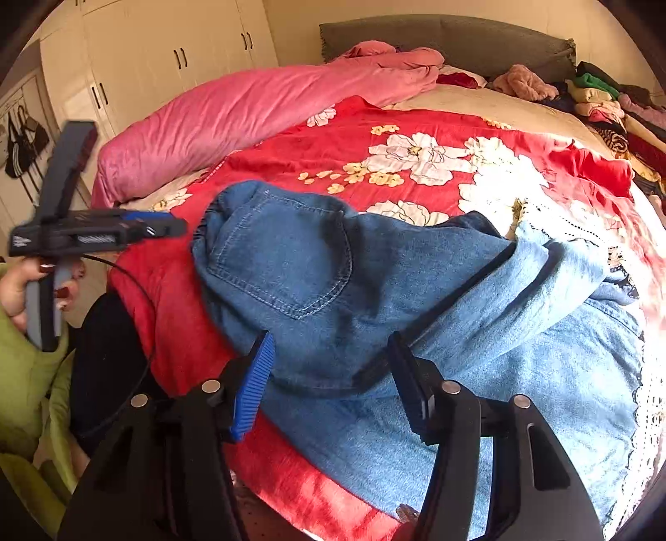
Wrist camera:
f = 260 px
Query: Please compute the straight-line distance between point (196, 75) and the red floral blanket at pixel (416, 125). Use a full sentence.
Result: The 3D distance between point (196, 75) and the red floral blanket at pixel (416, 125) comes to 2.323 m.
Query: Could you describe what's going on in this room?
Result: A bedroom is shown with a rumpled bed covered in bedding and clothing, including a blue denim item spread out in front. Black gripper jaws reach in from the bottom edge, and a person in a green top holds another black gripper device at the left. White cupboards and a pile of folded clothes are visible farther back.
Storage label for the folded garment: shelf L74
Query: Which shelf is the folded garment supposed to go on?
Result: It should go on shelf L74.
Query: Given point (196, 75) and point (247, 204), return the one farther from the camera. Use a full sentence.
Result: For point (196, 75) versus point (247, 204), the deeper object is point (196, 75).
Query: Guess how far the red floral blanket at pixel (416, 125) is from the lens. Use a full sentence.
Result: From the lens, the red floral blanket at pixel (416, 125) is about 0.389 m away.
Query: How far away from the viewer does point (287, 235) sit? Use a full sentence.
Result: The estimated depth of point (287, 235) from the camera is 0.209 m.
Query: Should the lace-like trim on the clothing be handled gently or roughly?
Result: Gently
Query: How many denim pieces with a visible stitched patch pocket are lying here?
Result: One
